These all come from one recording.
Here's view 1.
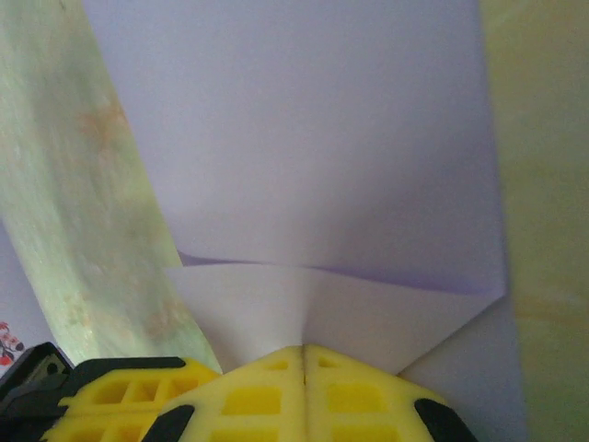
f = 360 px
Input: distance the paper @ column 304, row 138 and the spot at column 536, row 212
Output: 4.1 cm.
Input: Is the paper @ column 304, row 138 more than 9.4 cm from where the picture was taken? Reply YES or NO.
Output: NO.
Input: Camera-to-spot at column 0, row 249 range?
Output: 53.9 cm.
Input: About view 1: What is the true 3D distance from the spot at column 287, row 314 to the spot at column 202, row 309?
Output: 4.8 cm.
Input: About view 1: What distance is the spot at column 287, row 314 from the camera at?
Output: 9.4 cm.
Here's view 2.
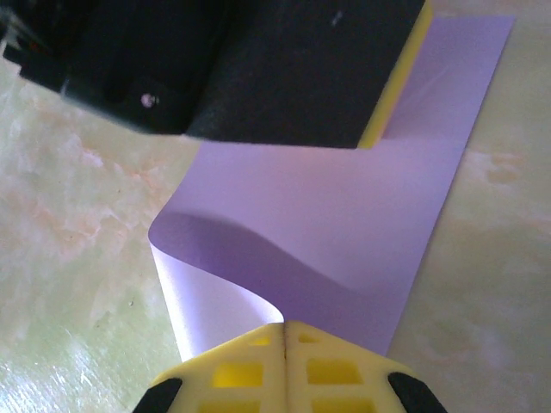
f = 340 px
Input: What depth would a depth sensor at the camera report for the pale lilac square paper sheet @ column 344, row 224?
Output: 11.4 cm.
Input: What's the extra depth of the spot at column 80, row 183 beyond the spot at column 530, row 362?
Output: 8.8 cm.
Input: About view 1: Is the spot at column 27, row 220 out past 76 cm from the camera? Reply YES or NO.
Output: NO.
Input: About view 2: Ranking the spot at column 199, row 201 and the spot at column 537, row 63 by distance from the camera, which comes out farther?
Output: The spot at column 199, row 201.
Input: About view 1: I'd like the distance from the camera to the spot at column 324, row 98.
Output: 6.4 cm.
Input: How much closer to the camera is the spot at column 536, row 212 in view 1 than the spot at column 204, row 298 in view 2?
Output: 8.1 cm.
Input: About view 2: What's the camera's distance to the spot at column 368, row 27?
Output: 6.5 cm.
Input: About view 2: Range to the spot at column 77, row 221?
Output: 17.3 cm.
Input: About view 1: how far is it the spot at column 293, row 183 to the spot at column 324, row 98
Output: 2.0 cm.
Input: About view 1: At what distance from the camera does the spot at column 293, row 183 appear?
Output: 7.7 cm.
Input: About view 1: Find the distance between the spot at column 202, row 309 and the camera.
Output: 12.9 cm.
